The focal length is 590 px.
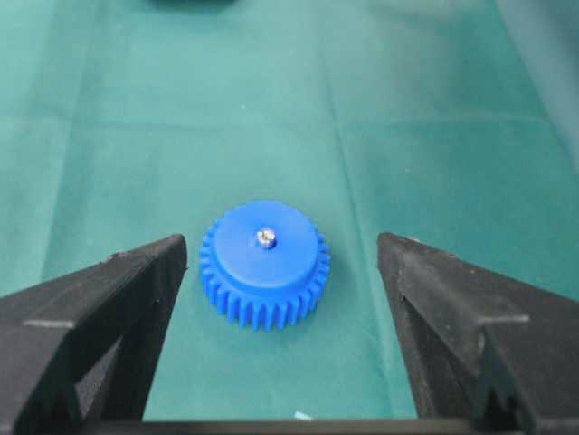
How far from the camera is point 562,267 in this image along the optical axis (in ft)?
1.544

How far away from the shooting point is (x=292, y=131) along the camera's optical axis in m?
0.534

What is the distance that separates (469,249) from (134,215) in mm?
268

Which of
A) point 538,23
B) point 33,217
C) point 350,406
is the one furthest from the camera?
point 538,23

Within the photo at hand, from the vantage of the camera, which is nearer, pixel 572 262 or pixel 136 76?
pixel 572 262

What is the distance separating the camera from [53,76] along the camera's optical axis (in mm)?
548

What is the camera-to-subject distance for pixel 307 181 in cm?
50.1

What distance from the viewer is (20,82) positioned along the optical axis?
54.0 centimetres

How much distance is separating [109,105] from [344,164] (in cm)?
21.9

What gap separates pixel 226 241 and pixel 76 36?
1.034ft

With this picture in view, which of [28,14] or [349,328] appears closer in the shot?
[349,328]

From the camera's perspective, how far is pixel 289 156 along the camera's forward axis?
1.694 ft

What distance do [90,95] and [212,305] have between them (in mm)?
246

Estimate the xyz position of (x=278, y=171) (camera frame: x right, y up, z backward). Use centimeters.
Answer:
(-0.7, 4.7, -50.4)

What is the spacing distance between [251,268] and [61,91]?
0.903ft

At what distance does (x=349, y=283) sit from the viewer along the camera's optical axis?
1.454 feet

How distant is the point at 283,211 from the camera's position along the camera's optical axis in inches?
16.96

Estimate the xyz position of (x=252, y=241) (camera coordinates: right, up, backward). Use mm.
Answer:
(-23, -11, -411)

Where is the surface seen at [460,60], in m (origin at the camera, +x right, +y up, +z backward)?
(0.186, 0.176, -0.626)

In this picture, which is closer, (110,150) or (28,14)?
(110,150)

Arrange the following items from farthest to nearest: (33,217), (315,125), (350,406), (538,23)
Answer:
(538,23)
(315,125)
(33,217)
(350,406)

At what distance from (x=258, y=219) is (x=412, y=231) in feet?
0.444

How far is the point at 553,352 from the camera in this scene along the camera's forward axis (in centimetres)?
8.1
